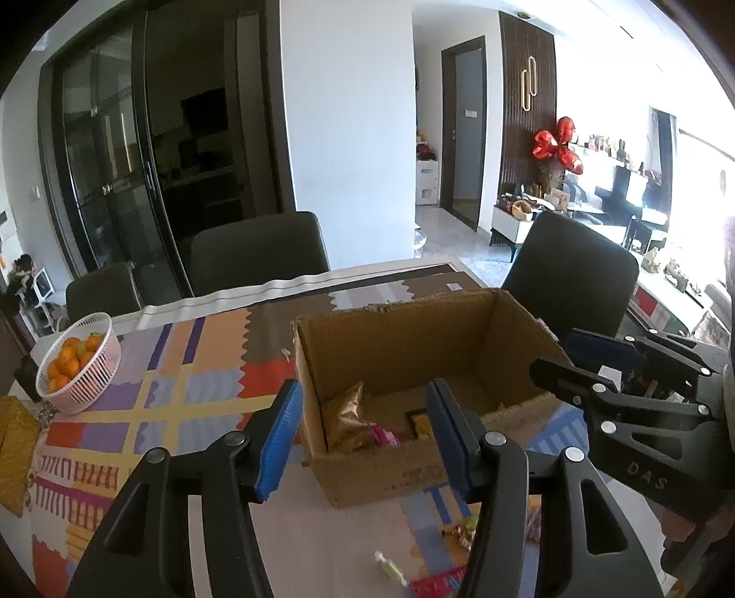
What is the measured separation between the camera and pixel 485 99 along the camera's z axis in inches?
73.36

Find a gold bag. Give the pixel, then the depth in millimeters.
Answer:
(349, 414), 295 millimeters

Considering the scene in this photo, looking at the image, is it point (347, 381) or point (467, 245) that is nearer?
point (347, 381)

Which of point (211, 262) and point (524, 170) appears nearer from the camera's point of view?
point (211, 262)

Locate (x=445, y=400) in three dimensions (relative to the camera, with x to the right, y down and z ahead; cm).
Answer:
(3.0, 3.2, 9.8)

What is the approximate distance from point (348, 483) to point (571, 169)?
2.764 meters

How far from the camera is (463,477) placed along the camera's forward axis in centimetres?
6.8

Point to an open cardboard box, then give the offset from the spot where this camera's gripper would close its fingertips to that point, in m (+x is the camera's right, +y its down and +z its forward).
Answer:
(404,335), offset (0.045, -0.010, 0.174)

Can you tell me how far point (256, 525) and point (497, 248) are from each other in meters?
2.756

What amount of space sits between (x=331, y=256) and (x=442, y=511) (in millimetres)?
1331

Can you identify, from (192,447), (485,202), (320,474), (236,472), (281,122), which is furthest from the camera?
(485,202)

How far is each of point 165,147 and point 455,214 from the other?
12.098 ft

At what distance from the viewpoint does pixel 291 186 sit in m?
1.179

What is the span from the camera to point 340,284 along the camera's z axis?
603mm

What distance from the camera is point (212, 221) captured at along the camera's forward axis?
9.457 ft

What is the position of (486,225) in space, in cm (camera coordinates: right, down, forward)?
(119.9, -85.9, 249.6)

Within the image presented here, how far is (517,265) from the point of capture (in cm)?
76.7

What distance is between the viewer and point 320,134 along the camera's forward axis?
1064mm

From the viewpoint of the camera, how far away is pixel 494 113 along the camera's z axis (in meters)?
1.831

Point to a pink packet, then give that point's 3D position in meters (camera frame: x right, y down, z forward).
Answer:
(386, 435), at (0.025, 0.136, 0.293)
